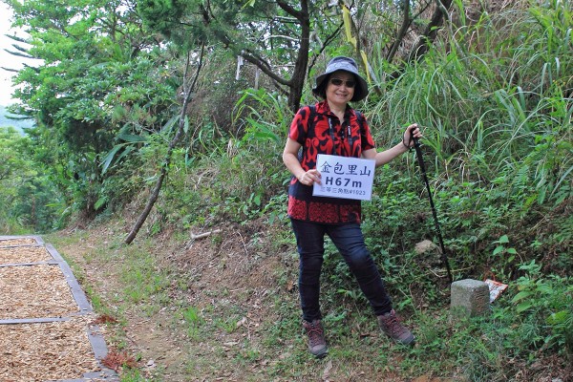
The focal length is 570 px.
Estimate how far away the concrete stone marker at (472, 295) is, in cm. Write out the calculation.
Edge pixels: (450, 297), (489, 297)
Real size parallel to the image plane ≈ 25.6 cm
Size in pixels = 489 - 450 = 39 px
Depth = focal length × real size / size in pixels = 570 × 25.6 / 39 = 374.2 cm
